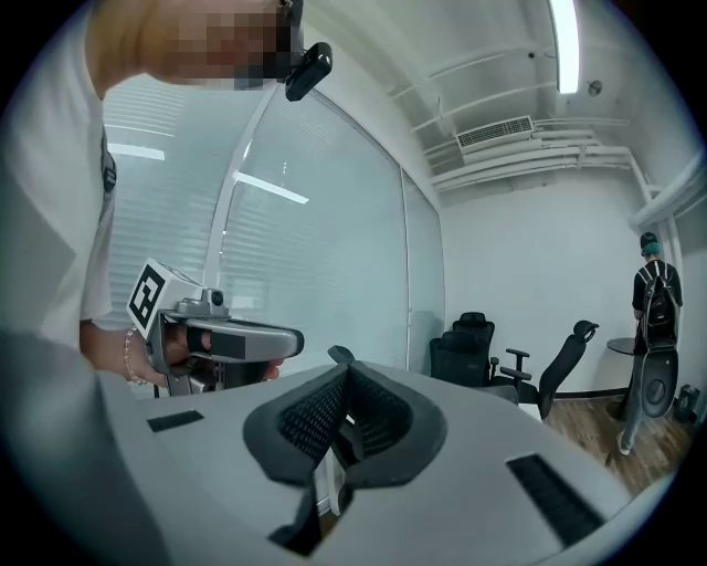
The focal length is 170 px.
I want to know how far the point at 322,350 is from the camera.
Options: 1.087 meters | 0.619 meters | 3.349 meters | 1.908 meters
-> 0.619 meters
